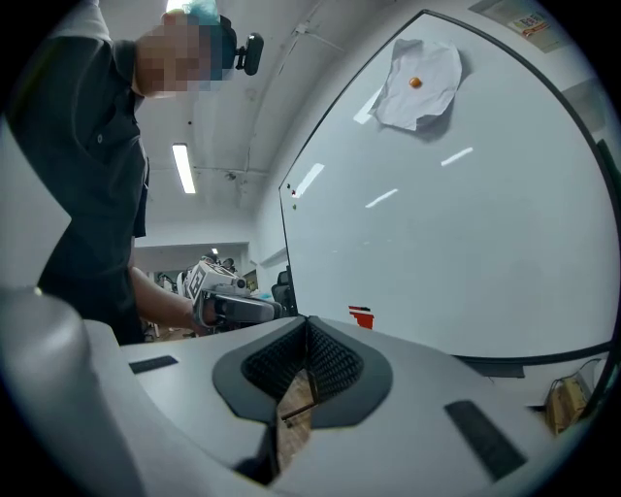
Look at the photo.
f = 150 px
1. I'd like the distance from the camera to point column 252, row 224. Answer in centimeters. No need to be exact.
The depth is 378 centimeters.
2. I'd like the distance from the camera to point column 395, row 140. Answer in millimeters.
Its depth is about 295 millimeters.
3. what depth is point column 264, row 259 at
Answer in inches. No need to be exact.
I'd say 121 inches.
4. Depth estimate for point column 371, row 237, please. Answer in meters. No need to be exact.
It's about 0.40 meters away.
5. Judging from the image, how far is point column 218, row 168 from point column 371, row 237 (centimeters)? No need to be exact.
It comes to 293 centimeters.
